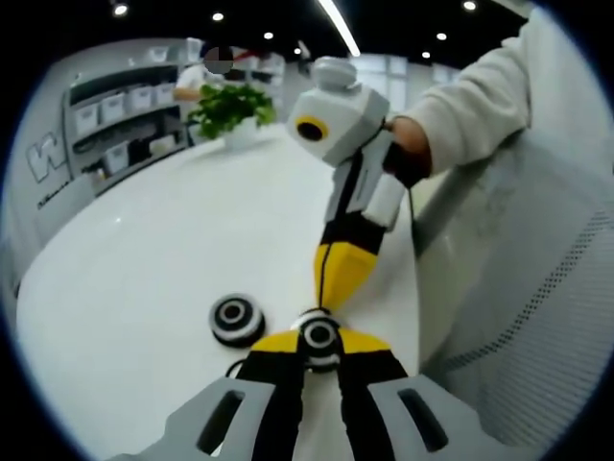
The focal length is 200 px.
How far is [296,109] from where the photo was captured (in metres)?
0.139

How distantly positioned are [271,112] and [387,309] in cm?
82.5

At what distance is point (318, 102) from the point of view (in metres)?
0.127

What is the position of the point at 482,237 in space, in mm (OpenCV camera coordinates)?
(167, 2, 153)

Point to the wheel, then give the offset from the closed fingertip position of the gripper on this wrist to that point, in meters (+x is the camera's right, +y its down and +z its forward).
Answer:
[319,337], offset (0.000, 0.008, 0.006)

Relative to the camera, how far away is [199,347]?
12.6 centimetres

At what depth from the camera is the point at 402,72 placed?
3.257m

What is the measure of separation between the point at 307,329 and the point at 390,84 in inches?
206.91

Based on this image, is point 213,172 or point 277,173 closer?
point 277,173

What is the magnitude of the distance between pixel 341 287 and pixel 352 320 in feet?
0.138

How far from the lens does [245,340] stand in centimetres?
12.5

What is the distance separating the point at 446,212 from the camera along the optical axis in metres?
0.220

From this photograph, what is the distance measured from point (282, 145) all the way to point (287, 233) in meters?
0.614

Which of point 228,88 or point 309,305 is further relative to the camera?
point 228,88

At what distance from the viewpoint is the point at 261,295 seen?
0.173 meters

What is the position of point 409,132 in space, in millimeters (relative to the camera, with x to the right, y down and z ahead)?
(89, -98, 159)

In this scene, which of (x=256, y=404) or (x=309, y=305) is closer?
(x=256, y=404)

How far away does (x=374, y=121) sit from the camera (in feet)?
0.423
